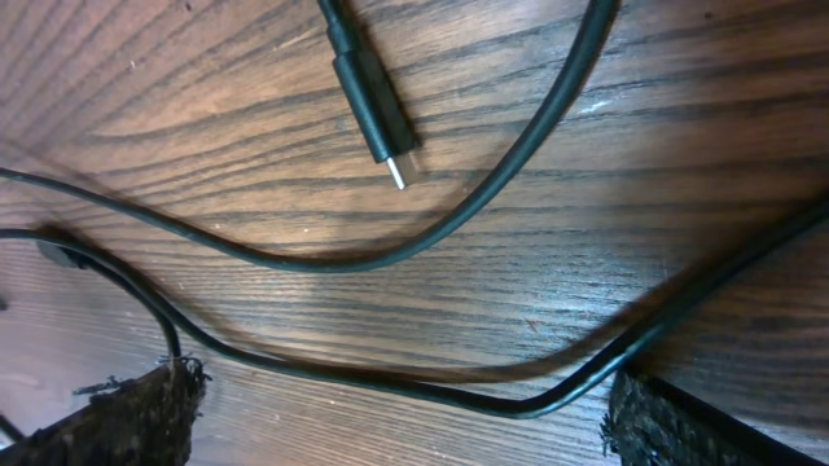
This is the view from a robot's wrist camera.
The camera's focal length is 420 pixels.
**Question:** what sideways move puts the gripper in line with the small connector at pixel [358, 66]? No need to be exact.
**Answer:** 1 cm to the left

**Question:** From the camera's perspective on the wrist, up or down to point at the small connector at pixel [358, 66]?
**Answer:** Up

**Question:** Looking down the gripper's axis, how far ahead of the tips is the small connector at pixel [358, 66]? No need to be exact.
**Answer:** 2 cm

